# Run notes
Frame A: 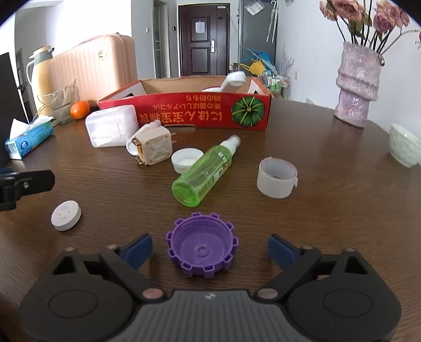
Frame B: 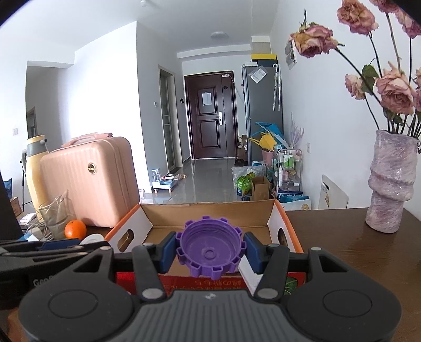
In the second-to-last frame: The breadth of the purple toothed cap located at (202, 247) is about 5.2 cm.
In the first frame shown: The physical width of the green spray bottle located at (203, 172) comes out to 3.1 cm.
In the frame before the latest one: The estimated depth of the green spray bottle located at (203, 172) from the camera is 19.6 cm.
